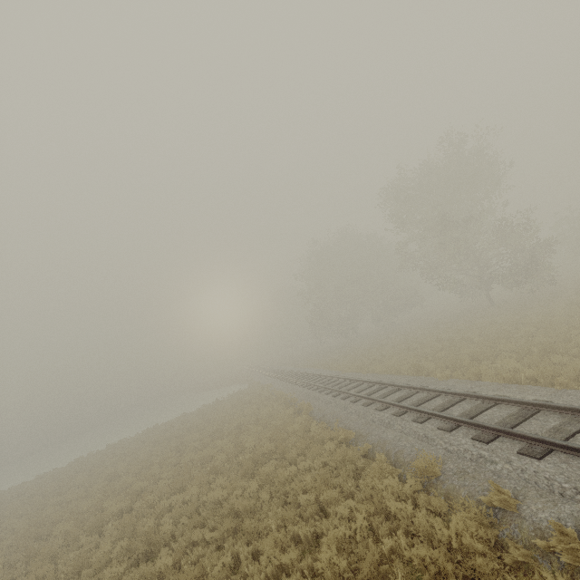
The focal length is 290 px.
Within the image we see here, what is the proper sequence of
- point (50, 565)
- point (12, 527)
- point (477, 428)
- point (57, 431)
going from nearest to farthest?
point (477, 428) → point (50, 565) → point (12, 527) → point (57, 431)

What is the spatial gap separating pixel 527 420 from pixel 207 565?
28.3ft

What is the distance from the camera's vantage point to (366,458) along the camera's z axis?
9539 millimetres

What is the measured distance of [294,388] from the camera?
23594 mm

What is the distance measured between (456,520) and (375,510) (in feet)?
7.08

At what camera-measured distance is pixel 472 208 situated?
3106 centimetres

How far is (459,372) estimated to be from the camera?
14086mm

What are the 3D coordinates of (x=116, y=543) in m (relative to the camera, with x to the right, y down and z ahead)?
(-5.83, 8.52, 9.75)

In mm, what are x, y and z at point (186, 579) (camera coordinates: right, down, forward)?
(-2379, 6638, 6648)

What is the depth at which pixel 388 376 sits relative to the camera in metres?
17.4

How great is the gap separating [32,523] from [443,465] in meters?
19.4

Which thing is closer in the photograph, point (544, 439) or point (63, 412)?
point (544, 439)

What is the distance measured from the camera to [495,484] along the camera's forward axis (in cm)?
542

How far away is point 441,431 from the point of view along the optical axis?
27.7 feet

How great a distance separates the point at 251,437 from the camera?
1512cm

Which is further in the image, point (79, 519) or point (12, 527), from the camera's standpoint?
point (12, 527)

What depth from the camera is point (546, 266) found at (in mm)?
22906

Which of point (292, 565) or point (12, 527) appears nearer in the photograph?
point (292, 565)

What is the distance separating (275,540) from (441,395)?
24.7 ft

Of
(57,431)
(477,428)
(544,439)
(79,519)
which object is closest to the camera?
(544,439)
